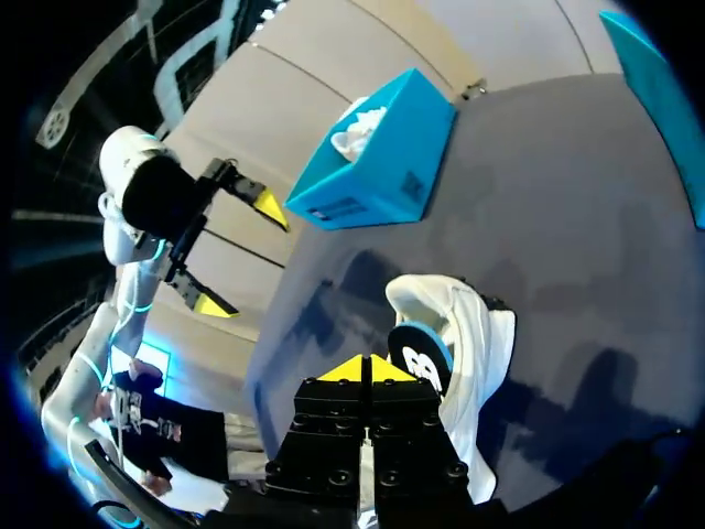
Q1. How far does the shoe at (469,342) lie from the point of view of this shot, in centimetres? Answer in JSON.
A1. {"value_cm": 14.1}

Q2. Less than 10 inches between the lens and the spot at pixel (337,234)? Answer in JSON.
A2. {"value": false}

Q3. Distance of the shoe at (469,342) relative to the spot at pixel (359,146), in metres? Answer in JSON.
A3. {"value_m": 0.510}

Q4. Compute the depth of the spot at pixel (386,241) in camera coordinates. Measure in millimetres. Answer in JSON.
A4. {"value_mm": 403}

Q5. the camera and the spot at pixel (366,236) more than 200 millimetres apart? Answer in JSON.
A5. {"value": true}

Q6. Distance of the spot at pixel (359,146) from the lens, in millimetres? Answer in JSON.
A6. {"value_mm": 502}

